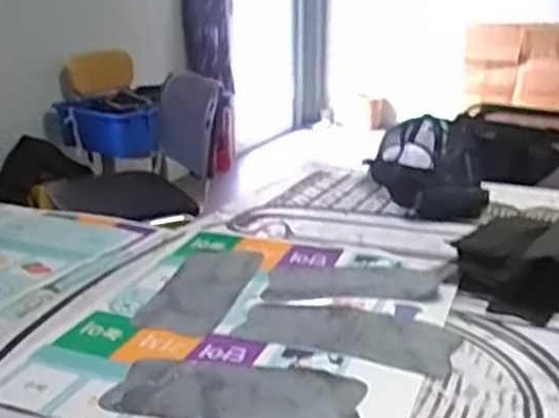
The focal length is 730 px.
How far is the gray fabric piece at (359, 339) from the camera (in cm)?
75.8
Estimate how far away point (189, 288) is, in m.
0.877
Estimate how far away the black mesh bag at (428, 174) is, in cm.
116.4
